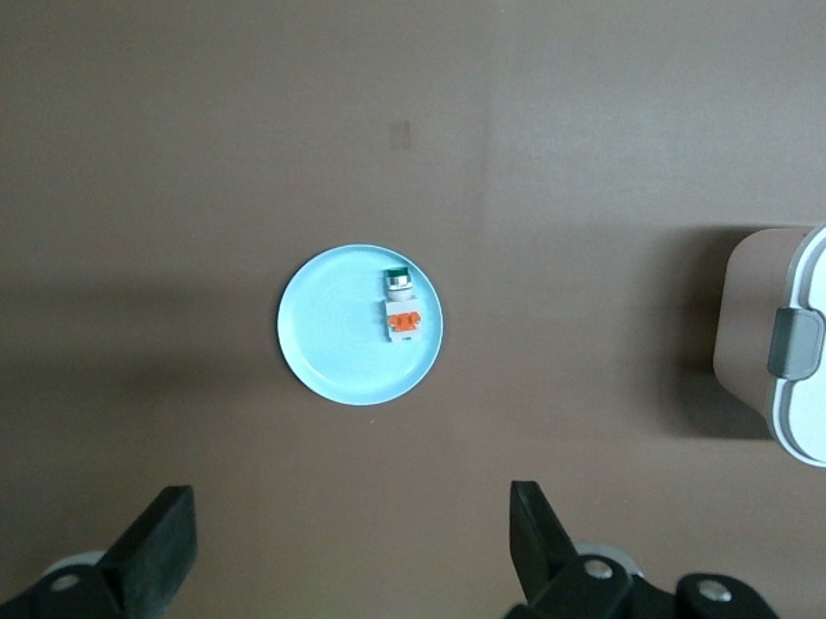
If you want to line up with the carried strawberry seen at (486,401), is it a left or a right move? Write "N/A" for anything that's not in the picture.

N/A

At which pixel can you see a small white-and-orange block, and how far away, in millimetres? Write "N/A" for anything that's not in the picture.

(403,319), 586 mm

